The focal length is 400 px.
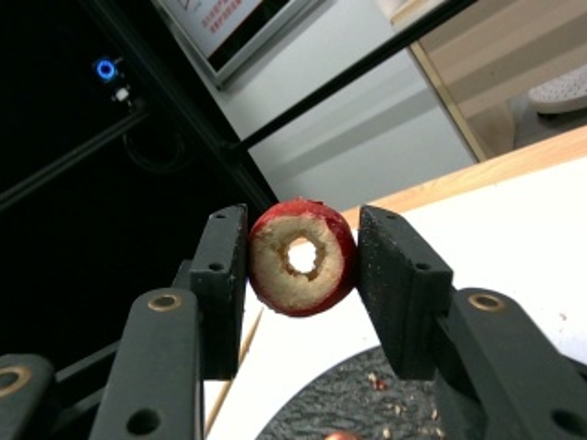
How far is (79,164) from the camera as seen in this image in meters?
1.293

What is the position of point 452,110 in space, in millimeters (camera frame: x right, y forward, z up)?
(531, 1363, 367)

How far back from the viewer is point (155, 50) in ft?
4.718

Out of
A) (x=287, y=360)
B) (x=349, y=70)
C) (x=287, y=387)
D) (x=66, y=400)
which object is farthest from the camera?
(x=349, y=70)

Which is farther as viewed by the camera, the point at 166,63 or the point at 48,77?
the point at 166,63

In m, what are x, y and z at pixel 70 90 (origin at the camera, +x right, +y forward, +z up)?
(-0.761, 1.313, 0.442)

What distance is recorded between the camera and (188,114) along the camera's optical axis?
1430 mm

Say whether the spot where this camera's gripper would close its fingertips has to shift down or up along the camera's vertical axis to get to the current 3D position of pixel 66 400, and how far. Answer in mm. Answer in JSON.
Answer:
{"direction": "down", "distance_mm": 22}

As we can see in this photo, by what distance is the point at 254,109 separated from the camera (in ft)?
5.355

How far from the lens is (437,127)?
1.397m

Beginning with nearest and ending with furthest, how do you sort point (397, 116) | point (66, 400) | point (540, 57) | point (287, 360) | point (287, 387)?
point (66, 400), point (287, 387), point (287, 360), point (540, 57), point (397, 116)

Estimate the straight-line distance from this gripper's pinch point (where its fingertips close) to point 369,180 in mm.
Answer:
1524

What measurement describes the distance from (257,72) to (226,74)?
138mm

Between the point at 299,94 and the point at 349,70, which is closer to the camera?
the point at 349,70

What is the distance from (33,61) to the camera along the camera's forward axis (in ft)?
4.088

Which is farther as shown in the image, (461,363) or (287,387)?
(287,387)

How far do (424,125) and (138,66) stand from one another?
1.022 m

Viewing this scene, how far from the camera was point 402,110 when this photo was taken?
1.414 metres

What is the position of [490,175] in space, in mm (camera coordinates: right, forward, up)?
(197, 409, 45)

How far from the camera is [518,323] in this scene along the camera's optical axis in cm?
6.5

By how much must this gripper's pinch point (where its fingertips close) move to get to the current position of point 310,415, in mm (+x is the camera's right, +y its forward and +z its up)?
(8, 137, -116)

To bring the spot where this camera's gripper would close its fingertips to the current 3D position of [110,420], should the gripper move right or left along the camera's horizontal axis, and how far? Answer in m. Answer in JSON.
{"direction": "left", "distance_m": 0.024}

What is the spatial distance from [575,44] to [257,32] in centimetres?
99.5

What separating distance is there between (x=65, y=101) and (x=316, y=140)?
0.913 metres

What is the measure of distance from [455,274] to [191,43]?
1574 mm

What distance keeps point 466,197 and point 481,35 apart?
3.590 feet

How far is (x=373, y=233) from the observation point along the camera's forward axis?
9.6cm
